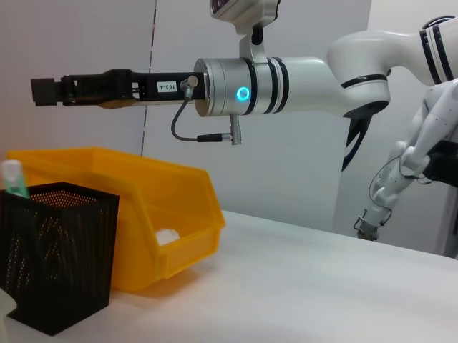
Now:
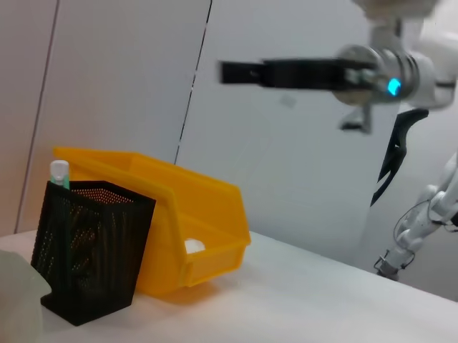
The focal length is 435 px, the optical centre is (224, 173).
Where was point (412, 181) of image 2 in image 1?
[382, 139]
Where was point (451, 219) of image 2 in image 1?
[422, 172]
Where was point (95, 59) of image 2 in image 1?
[40, 54]
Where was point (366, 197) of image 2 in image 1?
[337, 163]
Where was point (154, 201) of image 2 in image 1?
[117, 197]
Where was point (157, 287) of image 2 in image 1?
[133, 283]
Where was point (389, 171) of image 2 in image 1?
[358, 133]
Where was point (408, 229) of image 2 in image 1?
[382, 187]
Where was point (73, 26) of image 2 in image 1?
[10, 22]
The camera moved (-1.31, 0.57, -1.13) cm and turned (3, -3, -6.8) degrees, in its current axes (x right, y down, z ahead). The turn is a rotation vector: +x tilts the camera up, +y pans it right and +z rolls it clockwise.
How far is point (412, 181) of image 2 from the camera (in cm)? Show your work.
Match in image 1: (382, 139)
Lens distortion: small
Corrected for the turn = (382, 139) rotated by (-3, 3, 6.8) degrees = (410, 182)
Disparity in x = 410 - 412 = -2 px, too small to triangulate
Estimated depth ≈ 235.0 cm
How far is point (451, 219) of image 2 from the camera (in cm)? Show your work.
Match in image 1: (422, 172)
Lens distortion: small
Corrected for the turn = (422, 172) rotated by (-3, 3, 6.8) degrees = (448, 221)
Disparity in x = 448 - 451 = -3 px, too small to triangulate
Estimated depth ≈ 172.4 cm
